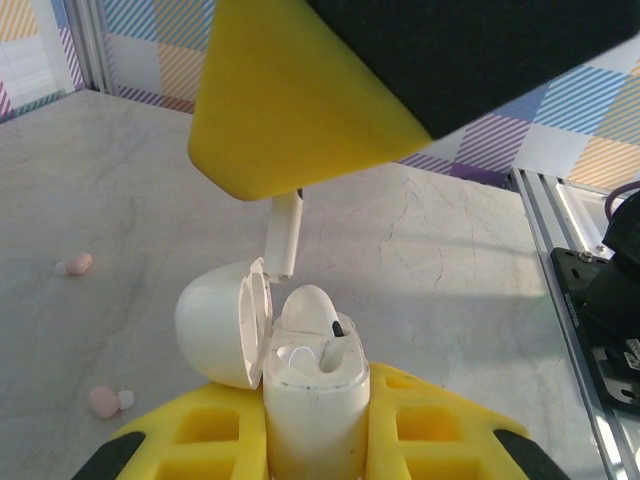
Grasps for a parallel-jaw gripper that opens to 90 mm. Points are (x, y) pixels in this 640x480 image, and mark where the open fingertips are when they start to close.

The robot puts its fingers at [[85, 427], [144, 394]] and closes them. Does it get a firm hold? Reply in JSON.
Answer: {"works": true}

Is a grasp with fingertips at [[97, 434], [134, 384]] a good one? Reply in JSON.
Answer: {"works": true}

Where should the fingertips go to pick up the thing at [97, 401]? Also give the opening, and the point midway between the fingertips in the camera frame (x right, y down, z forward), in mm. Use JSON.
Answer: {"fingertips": [[98, 438], [123, 379]], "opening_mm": 40, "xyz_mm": [-132, 108, 254]}

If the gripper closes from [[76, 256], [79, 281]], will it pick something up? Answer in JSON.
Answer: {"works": true}

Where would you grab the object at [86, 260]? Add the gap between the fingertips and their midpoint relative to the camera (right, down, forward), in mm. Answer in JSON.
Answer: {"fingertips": [[71, 252], [80, 286]], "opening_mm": 47, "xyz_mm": [-208, 24, 340]}

